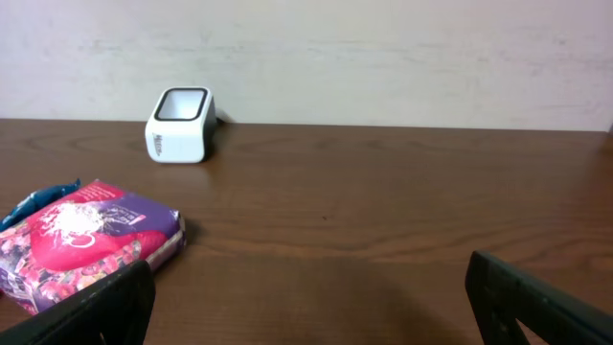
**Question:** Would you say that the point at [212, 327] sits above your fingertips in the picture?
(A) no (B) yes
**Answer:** A

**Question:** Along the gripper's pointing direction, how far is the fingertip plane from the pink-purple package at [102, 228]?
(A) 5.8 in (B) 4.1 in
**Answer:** A

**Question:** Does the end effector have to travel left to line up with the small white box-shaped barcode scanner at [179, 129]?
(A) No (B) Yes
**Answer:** B

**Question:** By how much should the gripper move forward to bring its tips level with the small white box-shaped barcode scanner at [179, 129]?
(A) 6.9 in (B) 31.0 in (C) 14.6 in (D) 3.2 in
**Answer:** C

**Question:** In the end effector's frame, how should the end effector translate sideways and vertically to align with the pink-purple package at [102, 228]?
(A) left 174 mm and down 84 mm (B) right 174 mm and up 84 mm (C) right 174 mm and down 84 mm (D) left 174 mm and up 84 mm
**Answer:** A

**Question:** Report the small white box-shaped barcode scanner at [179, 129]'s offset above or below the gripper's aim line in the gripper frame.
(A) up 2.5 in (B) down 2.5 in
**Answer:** B

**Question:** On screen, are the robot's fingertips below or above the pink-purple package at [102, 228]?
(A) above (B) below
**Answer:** B

